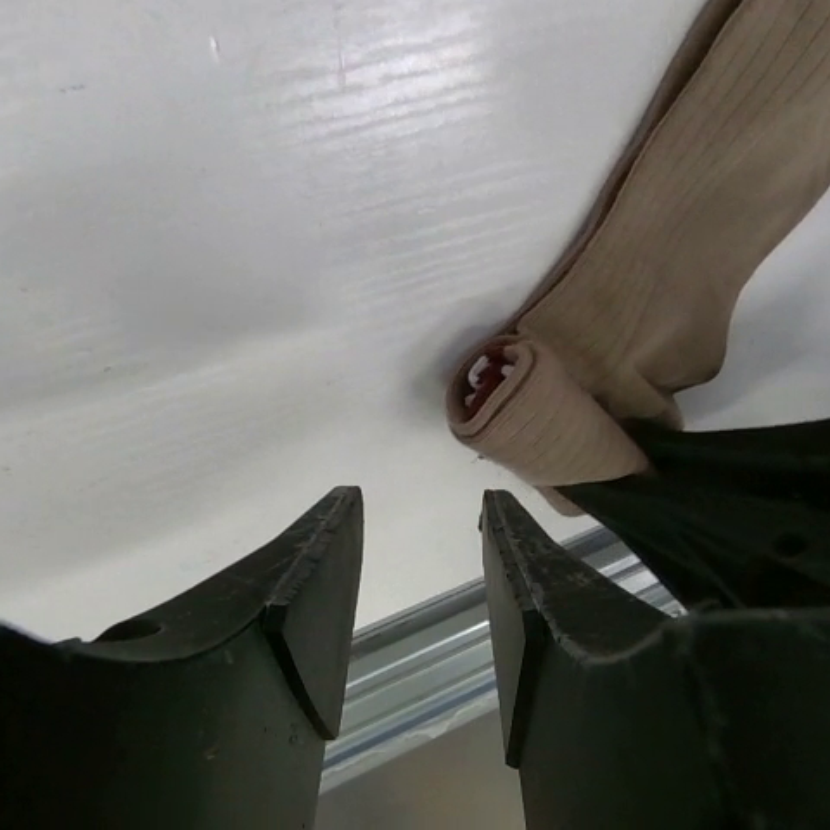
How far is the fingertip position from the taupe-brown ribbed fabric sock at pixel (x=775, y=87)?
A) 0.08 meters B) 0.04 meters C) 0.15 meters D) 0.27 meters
C
